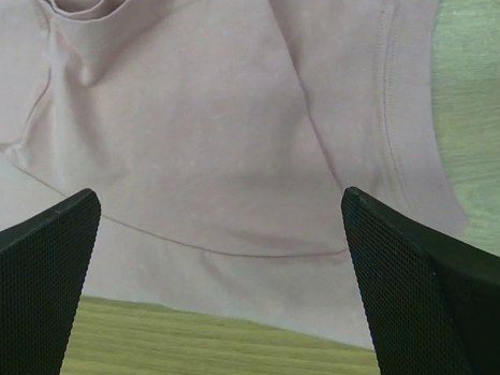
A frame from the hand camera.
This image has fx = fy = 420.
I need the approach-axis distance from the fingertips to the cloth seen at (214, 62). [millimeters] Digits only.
108
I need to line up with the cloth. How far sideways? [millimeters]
left 5
